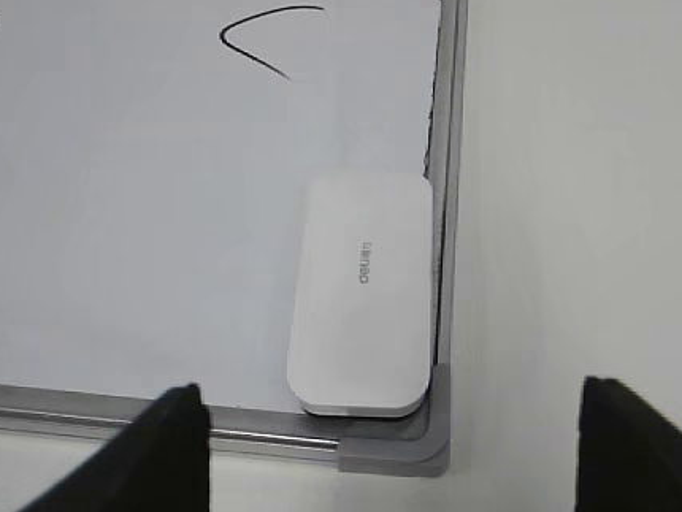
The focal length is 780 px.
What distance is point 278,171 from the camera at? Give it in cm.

42.6 centimeters

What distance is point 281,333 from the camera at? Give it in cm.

36.5 centimeters

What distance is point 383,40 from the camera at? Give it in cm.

49.2 centimeters

